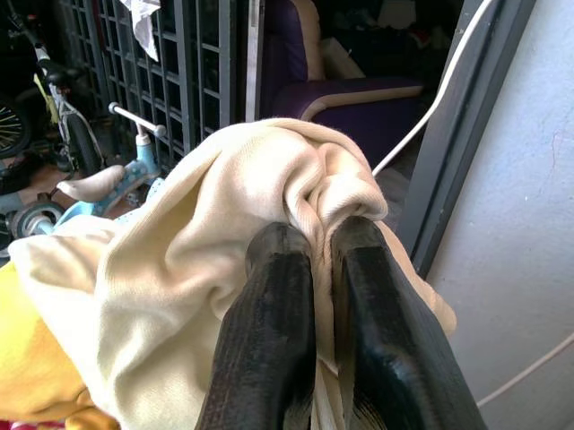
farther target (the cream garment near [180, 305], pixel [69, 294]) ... pixel [69, 294]
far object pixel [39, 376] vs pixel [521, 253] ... pixel [521, 253]
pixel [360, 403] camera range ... 6.4 centimeters
